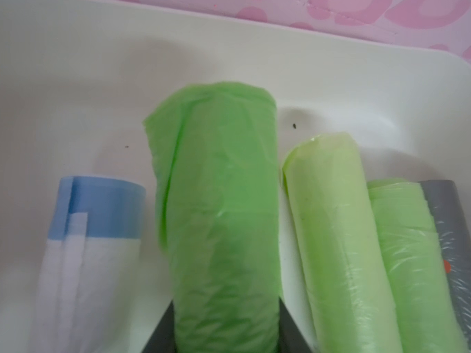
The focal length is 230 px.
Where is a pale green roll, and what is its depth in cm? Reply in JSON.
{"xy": [435, 350], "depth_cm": 14.0}
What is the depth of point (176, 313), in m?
0.072
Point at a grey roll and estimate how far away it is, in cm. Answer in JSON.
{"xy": [470, 302], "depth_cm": 16.8}
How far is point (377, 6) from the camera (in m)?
0.214
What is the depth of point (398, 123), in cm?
23.4
